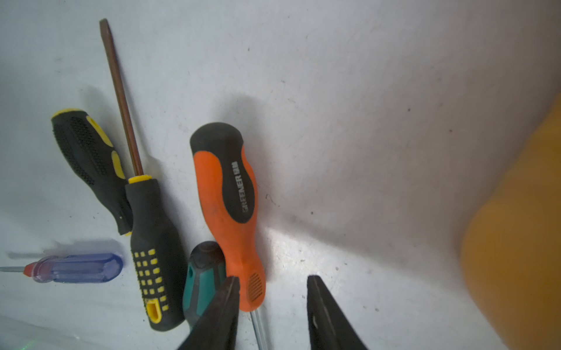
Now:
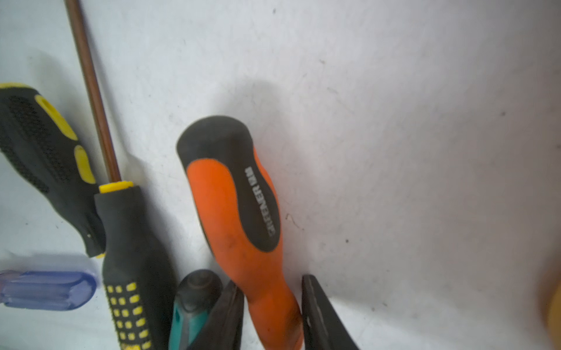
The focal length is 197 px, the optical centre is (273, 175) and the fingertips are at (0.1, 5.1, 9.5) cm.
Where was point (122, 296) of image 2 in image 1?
[145, 260]
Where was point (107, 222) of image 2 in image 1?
[134, 204]
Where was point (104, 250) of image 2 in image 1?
[131, 227]
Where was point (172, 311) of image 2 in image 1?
[185, 271]
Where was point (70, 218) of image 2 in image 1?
[107, 204]
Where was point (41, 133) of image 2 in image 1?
[90, 141]
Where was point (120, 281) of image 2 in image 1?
[144, 248]
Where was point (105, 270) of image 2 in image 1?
[132, 240]
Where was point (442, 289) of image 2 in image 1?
[386, 247]
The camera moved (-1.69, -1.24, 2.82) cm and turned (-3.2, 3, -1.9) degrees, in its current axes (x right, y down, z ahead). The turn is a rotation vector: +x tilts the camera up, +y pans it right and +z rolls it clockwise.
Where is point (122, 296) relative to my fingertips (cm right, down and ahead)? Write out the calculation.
Match in image 1: (145, 260)
Lens distortion: small
Without the rotation = (145, 260) rotated by (3.2, -3, 1.9) degrees = (130, 246)
Shift in y = 246 - 296 = -50 px
Pixels from centre = 246 - 175 = 71 px
Depth = (focal length * move down - pixels from centre * move ahead) / shift = (197 * (-1.24) - 71 * 2.82) / (-50) = (-244.28 - 200.22) / (-50) = -444.5 / (-50) = 8.9 cm
Right of the camera ~ -6.8 cm
Down from the camera ~ 5.1 cm
From the fingertips = (right, down, depth) - fingertips = (-6.8, 5.1, 8.9) - (0.1, 5.1, 9.5) = (-6.9, 0.0, -0.6) cm
If I closed now, would that point be between the fingertips? no
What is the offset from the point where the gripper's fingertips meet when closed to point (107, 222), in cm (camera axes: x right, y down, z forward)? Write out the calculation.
Match in image 1: (134, 204)
Lens distortion: small
Without the rotation = (134, 204) rotated by (3.2, -3, 1.9) degrees = (118, 189)
Shift in y = 189 - 222 = -33 px
Pixels from centre = 189 - 175 = 14 px
Depth = (focal length * move down - pixels from centre * move ahead) / shift = (197 * (-1.24) - 14 * 2.82) / (-33) = (-244.28 - 39.48) / (-33) = -283.76 / (-33) = 8.6 cm
Right of the camera ~ -7.3 cm
Down from the camera ~ 1.9 cm
From the fingertips = (right, down, depth) - fingertips = (-7.3, 1.9, 8.6) - (0.1, 5.1, 9.5) = (-7.4, -3.2, -0.9) cm
If I closed now, would that point be between the fingertips? no
